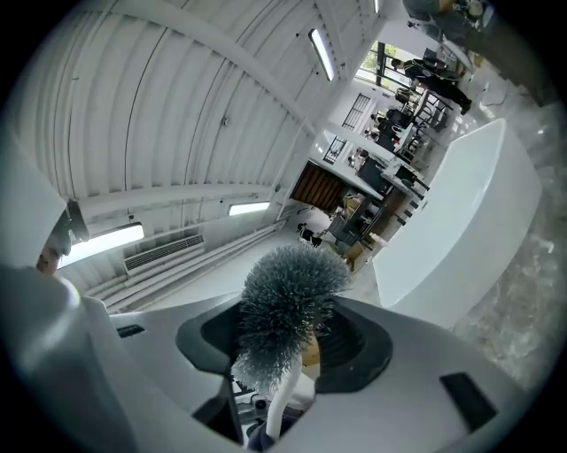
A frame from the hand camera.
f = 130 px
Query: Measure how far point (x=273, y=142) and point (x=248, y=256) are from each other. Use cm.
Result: 256.3 centimeters.
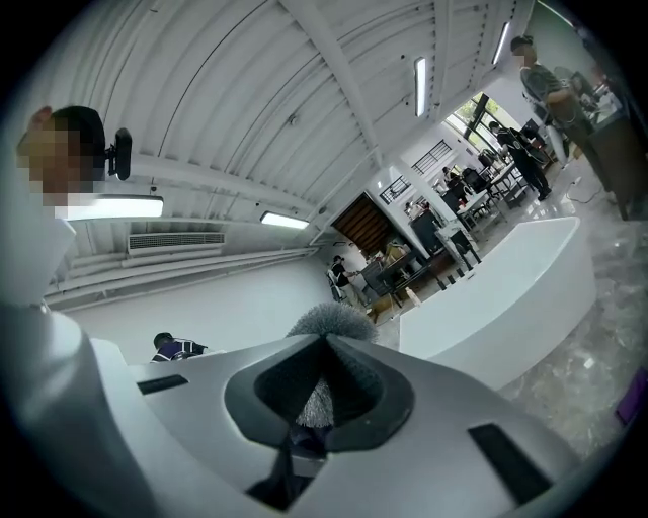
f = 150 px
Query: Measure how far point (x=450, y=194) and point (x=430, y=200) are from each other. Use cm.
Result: 53.1 centimeters.
